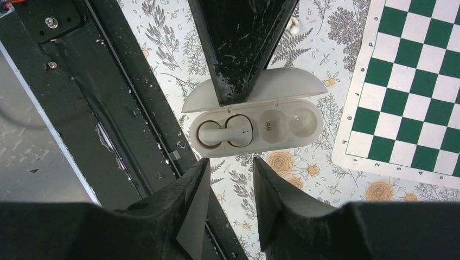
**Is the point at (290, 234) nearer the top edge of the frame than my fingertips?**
no

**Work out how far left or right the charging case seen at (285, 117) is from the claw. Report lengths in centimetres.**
right: 2.6 centimetres

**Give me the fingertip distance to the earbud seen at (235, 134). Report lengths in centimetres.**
4.5 centimetres

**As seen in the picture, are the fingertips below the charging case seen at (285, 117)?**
yes

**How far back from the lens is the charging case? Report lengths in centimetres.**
11.2 centimetres

